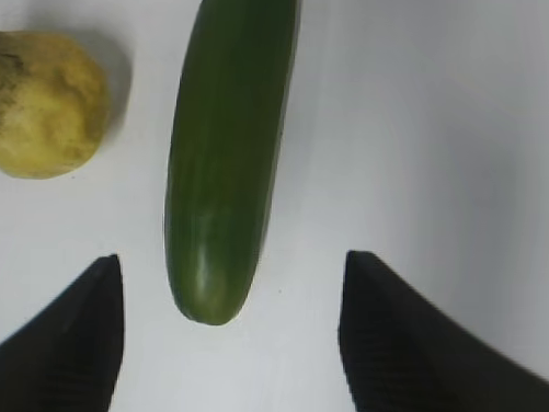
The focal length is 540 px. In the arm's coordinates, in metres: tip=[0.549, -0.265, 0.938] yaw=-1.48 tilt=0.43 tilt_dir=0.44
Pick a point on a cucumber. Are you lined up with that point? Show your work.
Cucumber: at (229, 114)
Spot straight below the gripper: (266, 226)
Gap right in the picture ≈ -0.014 m
Gap up in the picture ≈ 0.048 m
Picture right, in the arm's axes = (cos(yaw), sin(yaw)) = (cos(-1.48), sin(-1.48)) = (0.091, -0.996)
Picture up, in the arm's axes = (-sin(yaw), cos(yaw)) = (0.996, 0.091)
Move = gap right × picture right + gap up × picture up = -0.014 × (0.091, -0.996) + 0.048 × (0.996, 0.091) = (0.047, 0.018) m
Target = tip + move = (0.549, -0.265) + (0.047, 0.018) = (0.596, -0.247) m
Distance to move = √(0.047² + 0.018²) = 0.050 m
Lined up (within 0.02 m)? 0.050 ≥ 0.02, so no
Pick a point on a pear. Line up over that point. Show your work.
Pear: at (22, 96)
Spot straight below the gripper: (266, 226)
Gap right in the picture ≈ -0.093 m
Gap up in the picture ≈ 0.055 m
Picture right, in the arm's axes = (cos(yaw), sin(yaw)) = (cos(-1.48), sin(-1.48)) = (0.091, -0.996)
Picture up, in the arm's axes = (-sin(yaw), cos(yaw)) = (0.996, 0.091)
Move = gap right × picture right + gap up × picture up = -0.093 × (0.091, -0.996) + 0.055 × (0.996, 0.091) = (0.046, 0.098) m
Target = tip + move = (0.549, -0.265) + (0.046, 0.098) = (0.595, -0.167) m
Distance to move = √(0.046² + 0.098²) = 0.108 m
Already lined up (within 0.02 m)? 0.108 ≥ 0.02, so no
